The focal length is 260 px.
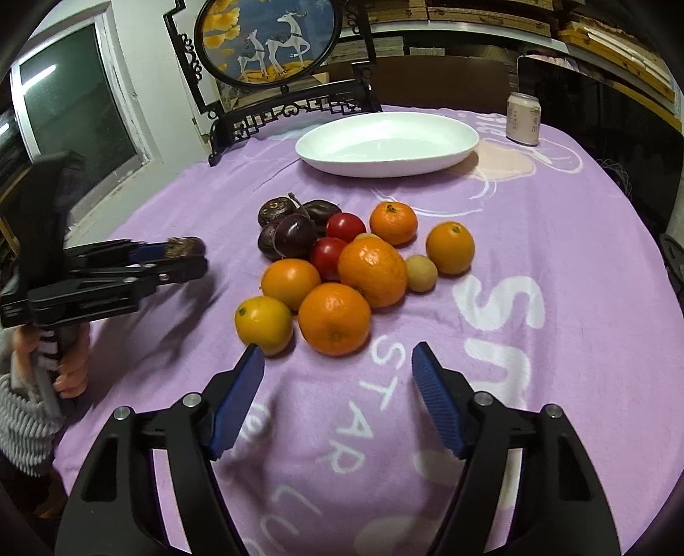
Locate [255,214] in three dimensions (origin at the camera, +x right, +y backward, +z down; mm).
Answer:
(-96, -285, -75)

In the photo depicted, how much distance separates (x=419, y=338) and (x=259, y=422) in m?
0.106

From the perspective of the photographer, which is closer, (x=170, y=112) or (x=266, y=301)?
(x=266, y=301)

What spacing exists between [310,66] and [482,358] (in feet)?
1.893

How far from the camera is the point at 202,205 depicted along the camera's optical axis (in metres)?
0.341

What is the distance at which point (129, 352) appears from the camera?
0.588ft

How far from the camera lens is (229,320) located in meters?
0.186

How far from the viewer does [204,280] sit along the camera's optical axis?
22.5 centimetres

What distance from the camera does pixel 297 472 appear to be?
4.18 inches

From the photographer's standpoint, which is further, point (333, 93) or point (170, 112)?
point (170, 112)

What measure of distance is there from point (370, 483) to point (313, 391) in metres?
0.061

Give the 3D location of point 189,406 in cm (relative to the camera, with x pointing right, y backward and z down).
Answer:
(-4.7, -6.6, 4.0)

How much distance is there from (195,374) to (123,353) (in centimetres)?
10.4

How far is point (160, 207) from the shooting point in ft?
1.303

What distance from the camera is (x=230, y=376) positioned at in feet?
0.281

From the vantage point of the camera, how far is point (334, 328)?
132 mm

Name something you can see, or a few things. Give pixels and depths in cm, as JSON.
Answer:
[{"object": "pale drink can", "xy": [522, 117], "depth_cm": 29.4}, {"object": "plate", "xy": [389, 143], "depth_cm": 36.1}]

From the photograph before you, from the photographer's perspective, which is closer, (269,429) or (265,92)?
(269,429)
